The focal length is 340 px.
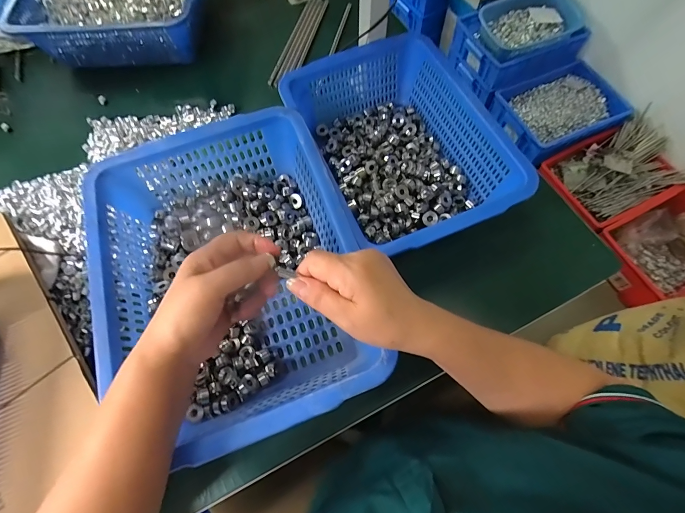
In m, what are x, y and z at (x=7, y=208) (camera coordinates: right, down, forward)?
(-0.484, -0.069, 0.487)

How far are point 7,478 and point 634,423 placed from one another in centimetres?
54.8

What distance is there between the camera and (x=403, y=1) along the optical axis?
5.138ft

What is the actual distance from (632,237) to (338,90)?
4.415ft

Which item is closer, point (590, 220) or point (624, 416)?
point (624, 416)

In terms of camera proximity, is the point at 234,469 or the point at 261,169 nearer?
the point at 234,469

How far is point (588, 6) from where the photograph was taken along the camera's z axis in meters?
1.541

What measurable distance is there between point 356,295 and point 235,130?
29.5 cm

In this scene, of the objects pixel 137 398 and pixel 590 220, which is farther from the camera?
pixel 590 220

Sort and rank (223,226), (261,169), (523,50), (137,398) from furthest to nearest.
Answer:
(523,50) > (261,169) > (223,226) > (137,398)

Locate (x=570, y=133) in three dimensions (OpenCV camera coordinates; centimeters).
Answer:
(91.8, -49.4, 135.7)

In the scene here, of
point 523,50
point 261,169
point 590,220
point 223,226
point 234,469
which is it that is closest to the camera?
point 234,469

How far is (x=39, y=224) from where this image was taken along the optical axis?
1.534 feet

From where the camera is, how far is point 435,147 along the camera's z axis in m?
0.521

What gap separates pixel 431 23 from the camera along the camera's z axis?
162.3 centimetres

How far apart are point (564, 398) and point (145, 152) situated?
1.706 ft

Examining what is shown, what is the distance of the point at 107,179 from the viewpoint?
400mm

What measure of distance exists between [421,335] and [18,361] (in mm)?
435

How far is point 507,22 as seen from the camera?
55.69 inches

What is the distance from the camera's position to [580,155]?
4.654ft

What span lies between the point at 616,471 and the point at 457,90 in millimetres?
436

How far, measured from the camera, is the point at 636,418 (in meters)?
0.251

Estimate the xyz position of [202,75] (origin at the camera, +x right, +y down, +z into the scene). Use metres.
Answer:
(-0.261, -0.336, 0.628)
